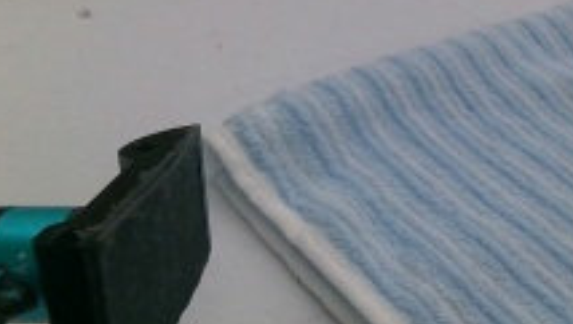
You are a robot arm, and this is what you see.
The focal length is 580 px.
* **measured distance pixel <552, 231> to pixel <566, 145> (millimetres):** 56
* **measured depth of pixel <464, 121> (millimetres):** 242
* **camera-to-pixel <244, 54> distance (millimetres):** 254
